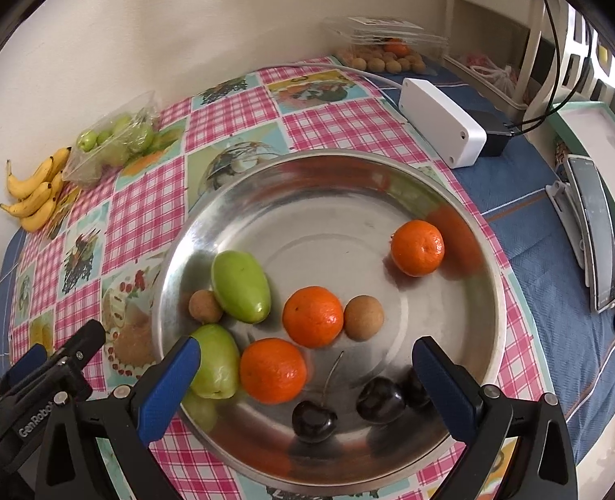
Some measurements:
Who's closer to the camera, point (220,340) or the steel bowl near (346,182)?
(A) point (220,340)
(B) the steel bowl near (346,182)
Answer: (A) point (220,340)
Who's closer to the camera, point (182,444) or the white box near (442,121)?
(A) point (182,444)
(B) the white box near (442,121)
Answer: (A) point (182,444)
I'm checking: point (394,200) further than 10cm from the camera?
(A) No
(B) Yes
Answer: (B) Yes
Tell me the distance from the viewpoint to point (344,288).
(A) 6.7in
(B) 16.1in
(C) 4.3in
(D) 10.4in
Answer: (A) 6.7in
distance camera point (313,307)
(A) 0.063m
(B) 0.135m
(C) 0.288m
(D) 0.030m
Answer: (B) 0.135m
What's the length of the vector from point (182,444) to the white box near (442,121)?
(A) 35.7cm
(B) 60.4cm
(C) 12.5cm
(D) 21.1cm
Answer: (A) 35.7cm
